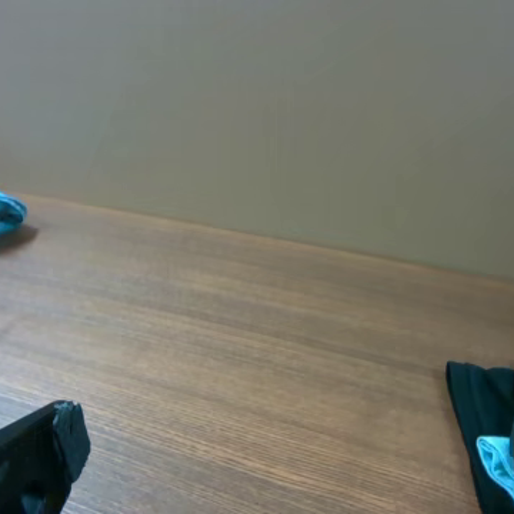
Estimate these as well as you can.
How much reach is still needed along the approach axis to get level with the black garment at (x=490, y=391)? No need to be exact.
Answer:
22 cm or so.
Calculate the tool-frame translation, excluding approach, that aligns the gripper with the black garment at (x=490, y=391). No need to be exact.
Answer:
You'd move 15 cm right and 18 cm down.
